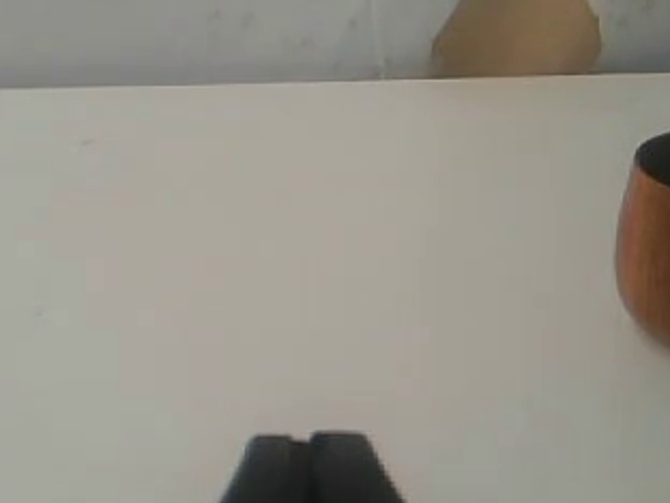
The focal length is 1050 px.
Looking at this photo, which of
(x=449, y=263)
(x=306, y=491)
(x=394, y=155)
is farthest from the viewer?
(x=394, y=155)

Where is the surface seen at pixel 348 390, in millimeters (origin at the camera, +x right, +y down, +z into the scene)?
(5, 55, 427)

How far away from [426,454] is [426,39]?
0.387 m

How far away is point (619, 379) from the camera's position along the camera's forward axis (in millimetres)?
424

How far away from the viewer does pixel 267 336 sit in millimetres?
462

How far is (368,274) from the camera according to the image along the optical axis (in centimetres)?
50.1

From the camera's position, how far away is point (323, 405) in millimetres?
420

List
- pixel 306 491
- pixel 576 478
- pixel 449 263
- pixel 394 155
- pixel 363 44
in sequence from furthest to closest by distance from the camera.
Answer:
pixel 363 44, pixel 394 155, pixel 449 263, pixel 576 478, pixel 306 491

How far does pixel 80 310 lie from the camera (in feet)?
1.610

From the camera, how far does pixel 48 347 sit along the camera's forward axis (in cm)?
46.6

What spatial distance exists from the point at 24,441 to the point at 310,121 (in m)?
0.318

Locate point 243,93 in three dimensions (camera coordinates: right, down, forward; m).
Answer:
(-0.063, -0.109, 0.720)

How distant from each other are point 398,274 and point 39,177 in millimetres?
244

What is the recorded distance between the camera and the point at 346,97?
700 millimetres

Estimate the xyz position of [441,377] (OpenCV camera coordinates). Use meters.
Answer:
(0.043, 0.050, 0.430)

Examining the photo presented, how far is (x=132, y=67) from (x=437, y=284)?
0.351 meters

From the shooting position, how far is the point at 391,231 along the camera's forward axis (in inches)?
21.11

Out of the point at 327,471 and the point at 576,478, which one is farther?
the point at 576,478

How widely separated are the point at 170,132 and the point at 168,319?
0.219 meters

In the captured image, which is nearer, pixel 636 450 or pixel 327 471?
pixel 327 471

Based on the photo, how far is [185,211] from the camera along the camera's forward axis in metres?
0.569

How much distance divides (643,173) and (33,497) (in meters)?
0.256

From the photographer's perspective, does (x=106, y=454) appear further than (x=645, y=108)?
No
